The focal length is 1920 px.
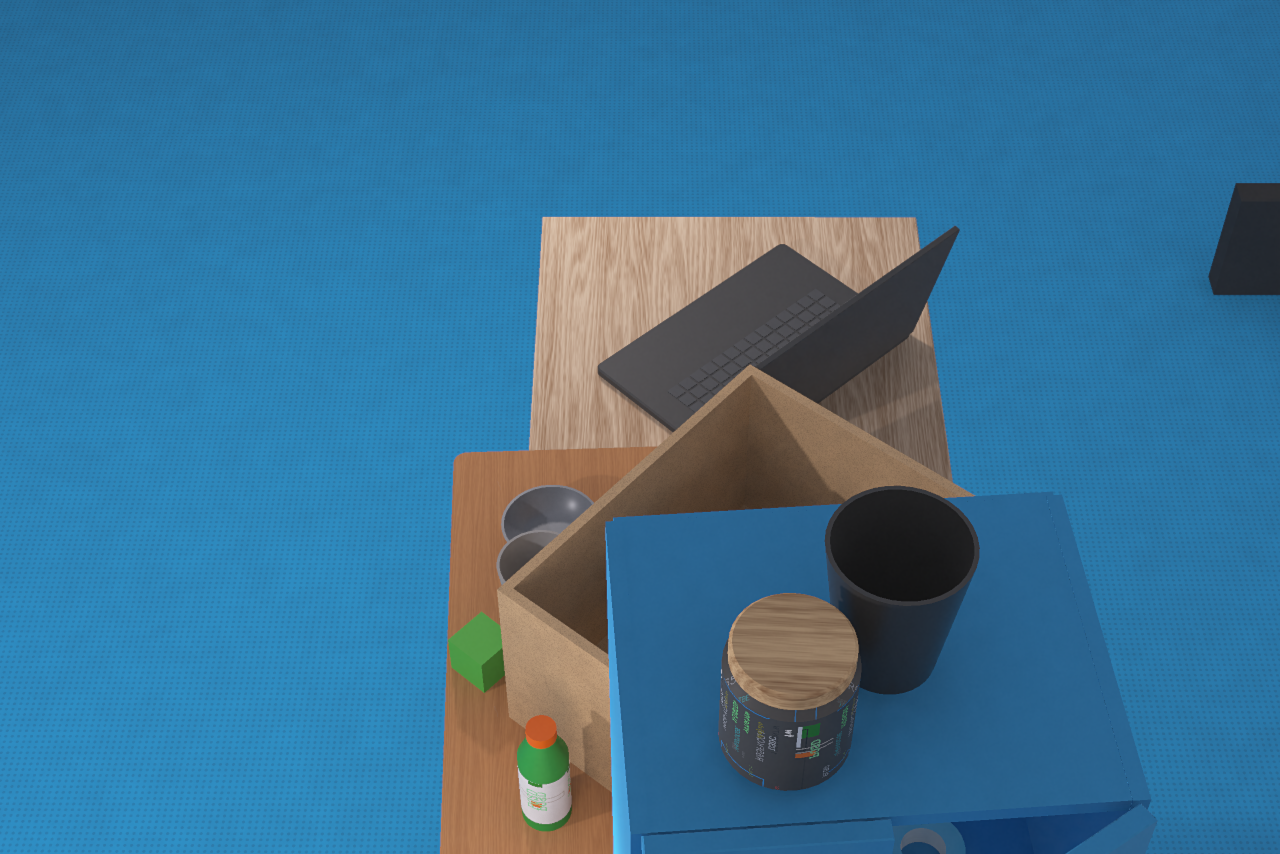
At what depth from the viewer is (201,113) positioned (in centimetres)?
413.4

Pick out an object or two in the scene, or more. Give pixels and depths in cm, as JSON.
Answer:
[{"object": "jar", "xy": [789, 691], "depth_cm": 105.5}, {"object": "cup", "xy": [904, 566], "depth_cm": 117.9}]

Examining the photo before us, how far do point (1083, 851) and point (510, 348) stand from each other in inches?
103.55

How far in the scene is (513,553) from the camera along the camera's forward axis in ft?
6.780

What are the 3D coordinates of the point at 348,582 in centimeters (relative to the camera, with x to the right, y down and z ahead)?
(-49.8, 26.6, 327.0)

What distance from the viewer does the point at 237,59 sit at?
13.986 feet

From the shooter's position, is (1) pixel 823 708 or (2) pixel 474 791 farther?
(2) pixel 474 791

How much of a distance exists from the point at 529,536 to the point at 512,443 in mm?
1426

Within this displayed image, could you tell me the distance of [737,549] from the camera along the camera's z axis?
1.247 meters

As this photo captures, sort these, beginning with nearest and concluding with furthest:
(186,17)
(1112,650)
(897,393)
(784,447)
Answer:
(784,447) < (897,393) < (1112,650) < (186,17)

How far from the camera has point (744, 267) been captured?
2.480 m

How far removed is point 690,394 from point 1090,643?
3.827 feet

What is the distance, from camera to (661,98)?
4.165m

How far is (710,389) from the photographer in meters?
2.331

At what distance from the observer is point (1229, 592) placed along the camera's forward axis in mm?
3250

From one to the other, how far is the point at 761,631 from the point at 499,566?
0.976m

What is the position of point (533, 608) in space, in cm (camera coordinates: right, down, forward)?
(-10.3, 17.5, 184.9)

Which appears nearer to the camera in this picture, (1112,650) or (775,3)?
(1112,650)
